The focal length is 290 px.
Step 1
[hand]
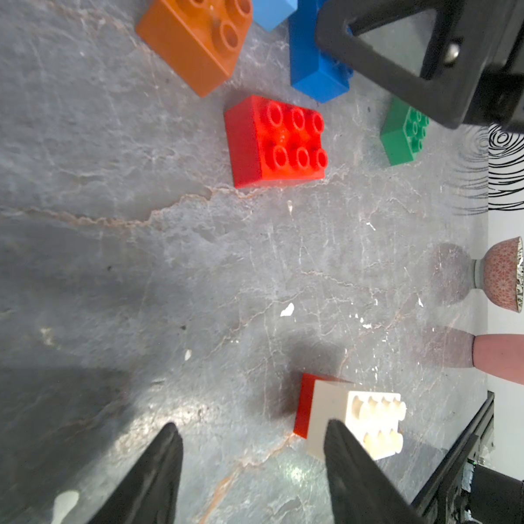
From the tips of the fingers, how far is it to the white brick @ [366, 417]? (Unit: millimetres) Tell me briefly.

Around 73 millimeters to the white brick @ [366, 417].

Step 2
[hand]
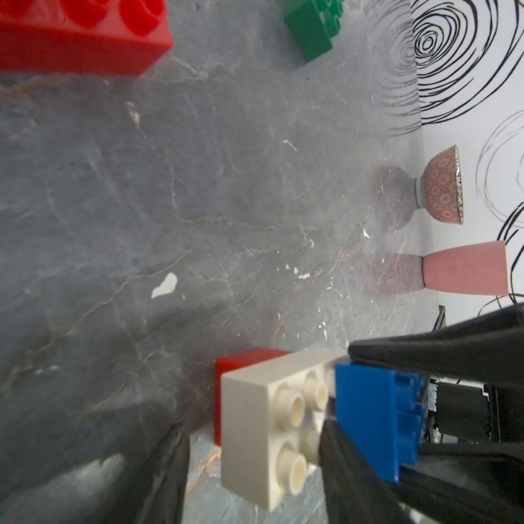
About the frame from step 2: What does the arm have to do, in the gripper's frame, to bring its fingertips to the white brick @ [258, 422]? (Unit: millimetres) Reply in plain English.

2 millimeters to the right, 15 millimeters up and 8 millimeters back, relative to the hand.

